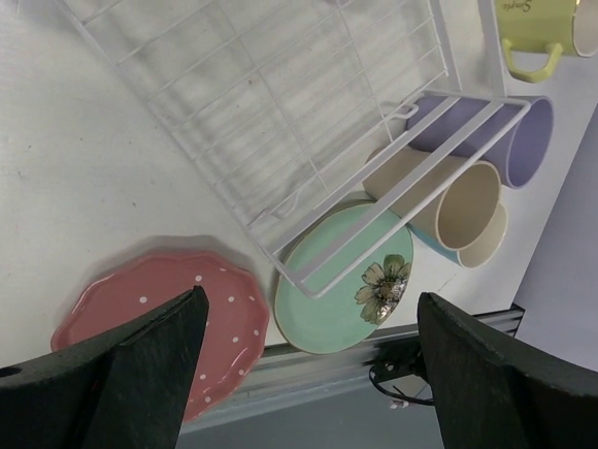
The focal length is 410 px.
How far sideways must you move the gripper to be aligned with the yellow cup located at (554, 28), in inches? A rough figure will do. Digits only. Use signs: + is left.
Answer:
-9
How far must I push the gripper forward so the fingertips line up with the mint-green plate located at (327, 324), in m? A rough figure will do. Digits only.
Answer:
0.17
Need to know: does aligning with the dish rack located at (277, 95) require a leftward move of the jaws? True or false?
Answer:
true
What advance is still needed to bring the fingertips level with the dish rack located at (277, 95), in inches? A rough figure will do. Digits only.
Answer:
10
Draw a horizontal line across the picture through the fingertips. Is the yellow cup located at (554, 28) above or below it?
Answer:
above
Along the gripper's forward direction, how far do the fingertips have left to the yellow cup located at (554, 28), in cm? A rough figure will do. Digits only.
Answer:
34
